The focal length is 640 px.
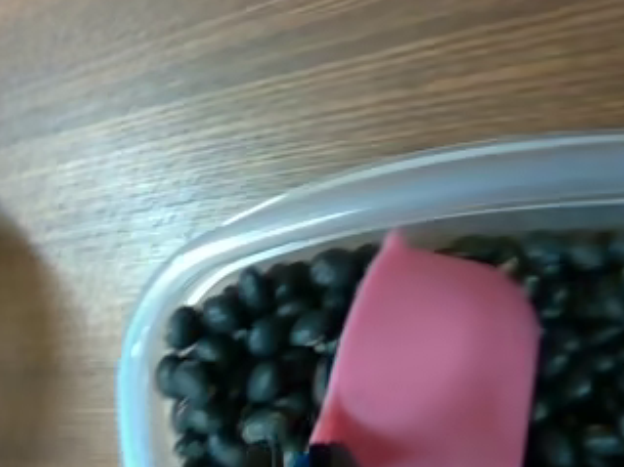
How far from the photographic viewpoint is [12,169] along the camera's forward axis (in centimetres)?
27.3

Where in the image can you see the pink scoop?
(437, 399)

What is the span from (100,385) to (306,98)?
0.141 m

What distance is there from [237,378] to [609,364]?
8.5 centimetres

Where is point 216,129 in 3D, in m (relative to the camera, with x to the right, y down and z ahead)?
(-0.034, -0.037, 0.225)

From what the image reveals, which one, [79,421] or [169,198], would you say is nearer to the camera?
[169,198]

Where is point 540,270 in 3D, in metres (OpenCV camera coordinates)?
(0.052, 0.009, 0.145)

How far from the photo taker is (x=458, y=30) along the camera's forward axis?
0.611 feet

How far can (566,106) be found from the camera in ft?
0.569

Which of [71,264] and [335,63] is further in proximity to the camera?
[71,264]

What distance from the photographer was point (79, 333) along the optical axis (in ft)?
0.843

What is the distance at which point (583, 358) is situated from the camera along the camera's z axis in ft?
0.469

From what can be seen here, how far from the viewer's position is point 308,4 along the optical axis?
20.8 centimetres

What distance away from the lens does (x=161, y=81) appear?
23.6cm

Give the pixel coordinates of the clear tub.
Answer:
(505, 172)

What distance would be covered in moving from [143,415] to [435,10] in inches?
5.50

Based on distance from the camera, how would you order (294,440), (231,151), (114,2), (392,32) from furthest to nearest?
(114,2) > (231,151) > (392,32) > (294,440)

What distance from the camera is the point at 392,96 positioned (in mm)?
195

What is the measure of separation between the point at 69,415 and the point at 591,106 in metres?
0.226
